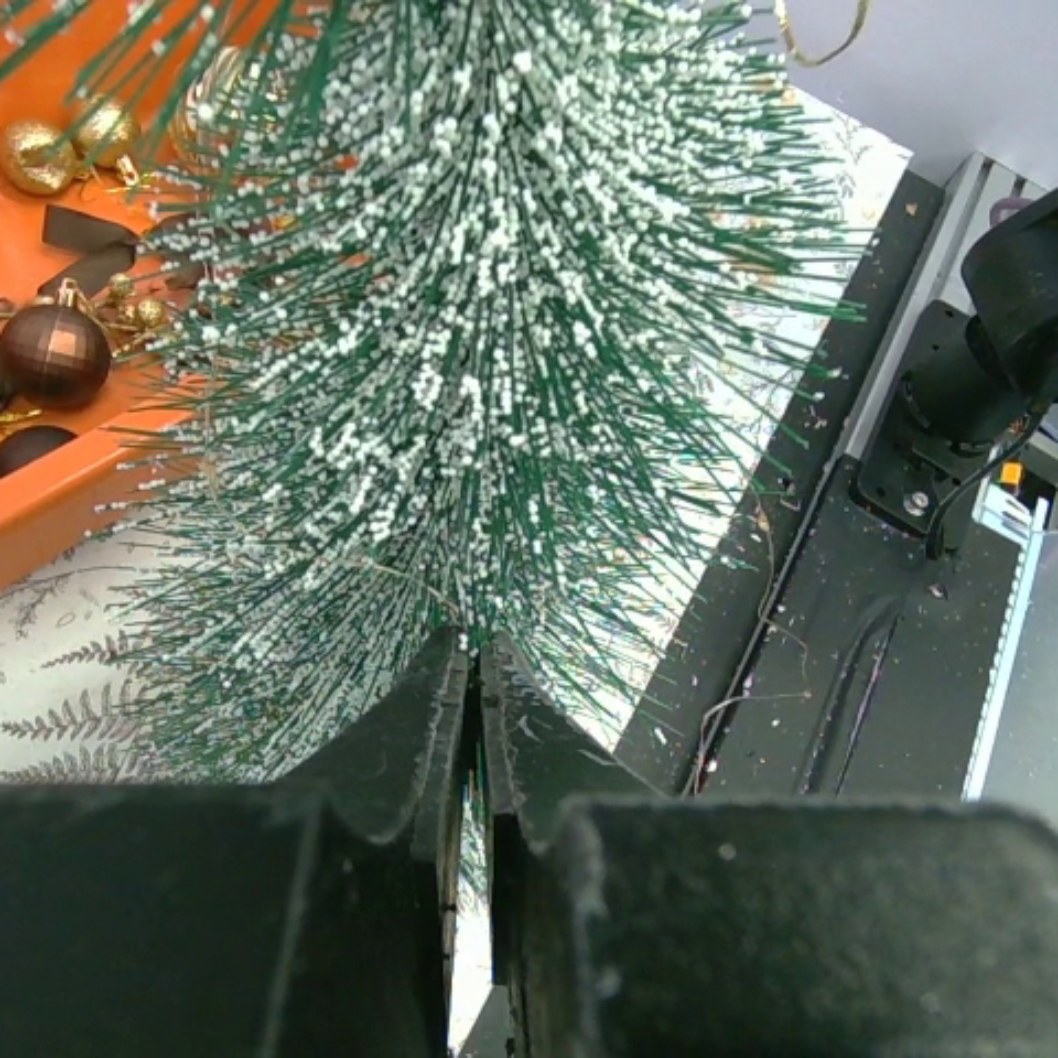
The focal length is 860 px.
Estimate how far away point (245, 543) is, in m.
0.153
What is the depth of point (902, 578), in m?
0.479
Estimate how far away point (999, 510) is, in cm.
52.2
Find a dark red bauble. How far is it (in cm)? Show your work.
Location: (54, 351)
Edges: (55, 305), (55, 408)
Apparent size = 408 - 305 = 103 px
Actual size ≈ 4.7 cm
Distance from the camera = focal length · actual size / apparent size = 860 · 4.7 / 103 = 39.2 cm
